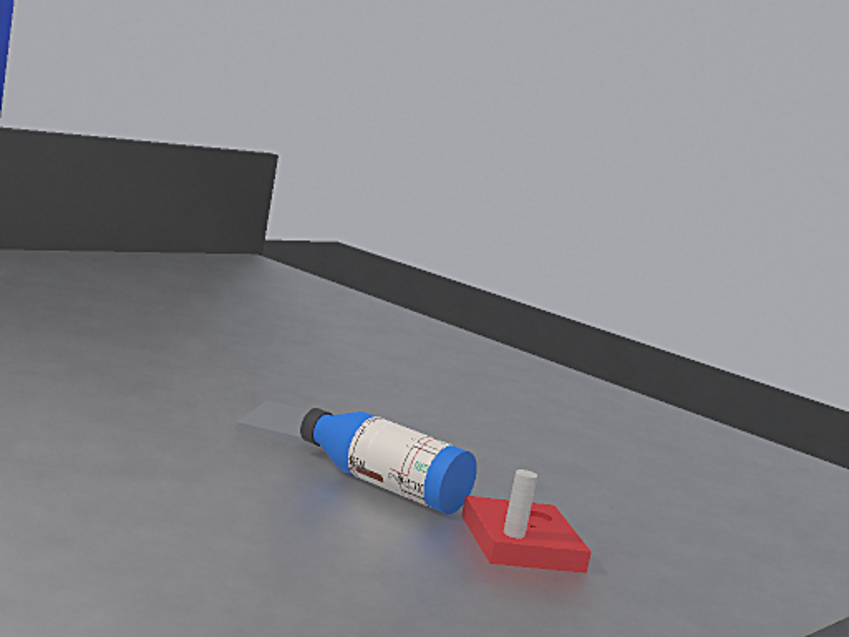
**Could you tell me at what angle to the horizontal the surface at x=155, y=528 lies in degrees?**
Approximately 0°.

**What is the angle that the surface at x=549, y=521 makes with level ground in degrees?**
Approximately 6°.

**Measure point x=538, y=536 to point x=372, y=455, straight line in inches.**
Approximately 6.2 inches.

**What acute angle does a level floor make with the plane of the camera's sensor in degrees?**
Approximately 79°.

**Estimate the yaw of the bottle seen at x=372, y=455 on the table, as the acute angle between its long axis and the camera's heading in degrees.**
Approximately 57°.

